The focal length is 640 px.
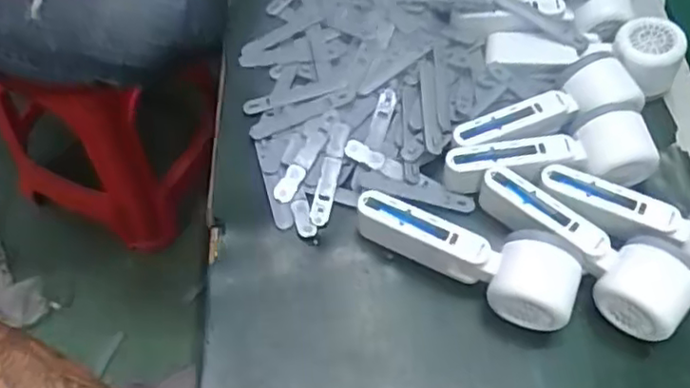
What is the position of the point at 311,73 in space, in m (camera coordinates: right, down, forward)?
(-0.031, -0.109, 0.576)

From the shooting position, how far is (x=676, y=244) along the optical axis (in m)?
0.462

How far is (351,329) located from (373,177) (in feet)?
0.416

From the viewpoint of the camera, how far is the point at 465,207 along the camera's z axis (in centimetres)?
51.5

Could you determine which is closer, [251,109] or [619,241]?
[619,241]

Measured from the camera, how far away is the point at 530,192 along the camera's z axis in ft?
1.569

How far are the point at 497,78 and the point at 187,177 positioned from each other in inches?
30.76

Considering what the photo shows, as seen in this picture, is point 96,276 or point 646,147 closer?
point 646,147

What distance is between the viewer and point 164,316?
4.288ft

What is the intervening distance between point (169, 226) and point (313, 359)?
0.859 metres

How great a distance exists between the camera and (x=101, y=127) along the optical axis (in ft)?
3.610

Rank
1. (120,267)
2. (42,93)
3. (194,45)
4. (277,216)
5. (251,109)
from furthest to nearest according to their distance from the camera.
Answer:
(120,267) > (42,93) > (194,45) > (251,109) > (277,216)

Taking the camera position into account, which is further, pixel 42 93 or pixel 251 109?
pixel 42 93

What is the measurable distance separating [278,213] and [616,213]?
25.7 centimetres

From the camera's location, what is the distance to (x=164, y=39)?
64.5 cm

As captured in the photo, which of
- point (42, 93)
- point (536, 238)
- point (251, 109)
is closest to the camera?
point (536, 238)

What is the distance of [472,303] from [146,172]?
0.867 m

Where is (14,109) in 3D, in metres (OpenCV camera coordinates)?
(-0.588, -0.150, 1.133)

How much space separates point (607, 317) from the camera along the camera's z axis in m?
0.456

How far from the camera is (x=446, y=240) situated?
453 mm

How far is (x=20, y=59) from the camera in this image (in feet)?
2.290

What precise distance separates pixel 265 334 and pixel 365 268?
0.295 ft

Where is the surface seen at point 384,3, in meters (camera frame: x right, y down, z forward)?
(0.038, -0.182, 0.608)
